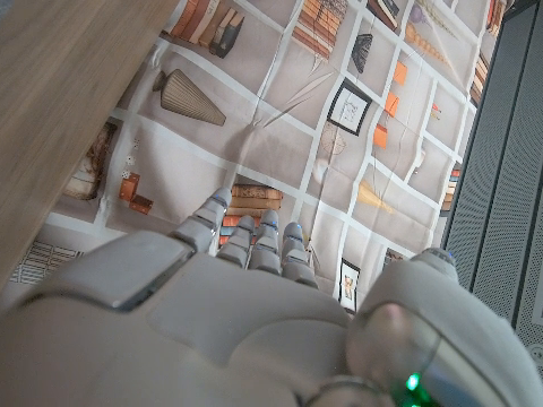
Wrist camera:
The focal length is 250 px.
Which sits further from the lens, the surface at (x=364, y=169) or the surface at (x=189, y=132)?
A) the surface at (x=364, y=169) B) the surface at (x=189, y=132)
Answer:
A) the surface at (x=364, y=169)
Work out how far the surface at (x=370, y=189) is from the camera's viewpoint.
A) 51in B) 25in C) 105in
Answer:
B) 25in
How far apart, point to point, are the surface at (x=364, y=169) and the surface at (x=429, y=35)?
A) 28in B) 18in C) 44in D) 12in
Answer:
B) 18in
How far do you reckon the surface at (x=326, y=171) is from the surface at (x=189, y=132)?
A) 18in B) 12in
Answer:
B) 12in
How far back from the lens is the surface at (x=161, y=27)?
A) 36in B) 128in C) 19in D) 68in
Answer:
C) 19in
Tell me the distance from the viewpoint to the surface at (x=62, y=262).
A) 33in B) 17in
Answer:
B) 17in
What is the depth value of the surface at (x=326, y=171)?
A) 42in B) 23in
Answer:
B) 23in
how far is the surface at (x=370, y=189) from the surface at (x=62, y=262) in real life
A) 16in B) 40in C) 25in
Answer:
C) 25in
